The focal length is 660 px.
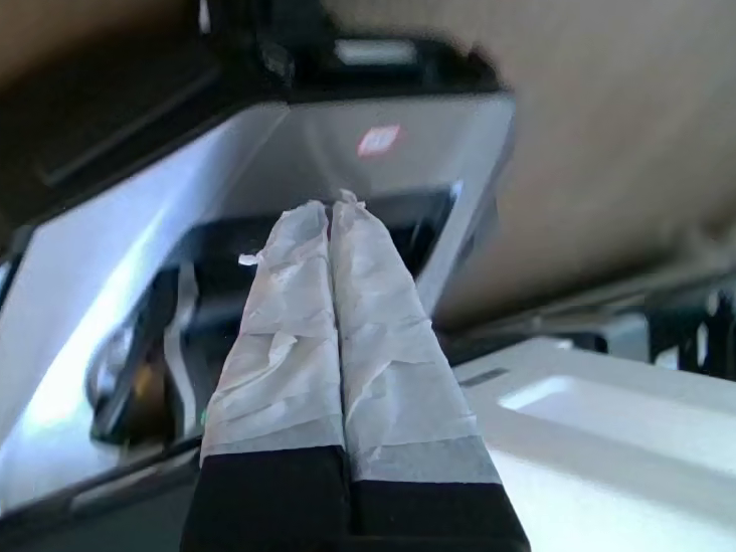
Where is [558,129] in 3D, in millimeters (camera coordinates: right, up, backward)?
(335, 265, -1242)

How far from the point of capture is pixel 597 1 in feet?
3.448

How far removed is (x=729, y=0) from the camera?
1325 millimetres

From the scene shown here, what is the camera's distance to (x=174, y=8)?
575 millimetres

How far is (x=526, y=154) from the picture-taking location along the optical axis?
3.997ft

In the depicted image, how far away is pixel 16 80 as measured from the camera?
1.709 ft

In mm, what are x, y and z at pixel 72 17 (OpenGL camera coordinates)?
(-249, 220, -517)

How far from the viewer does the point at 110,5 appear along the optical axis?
53.2 cm

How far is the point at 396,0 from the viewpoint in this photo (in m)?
0.757

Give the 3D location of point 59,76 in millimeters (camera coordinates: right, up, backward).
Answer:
(-265, 172, -526)

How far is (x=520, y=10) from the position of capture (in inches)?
36.72

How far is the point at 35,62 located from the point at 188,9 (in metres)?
0.148

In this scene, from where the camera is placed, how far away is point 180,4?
1.887ft
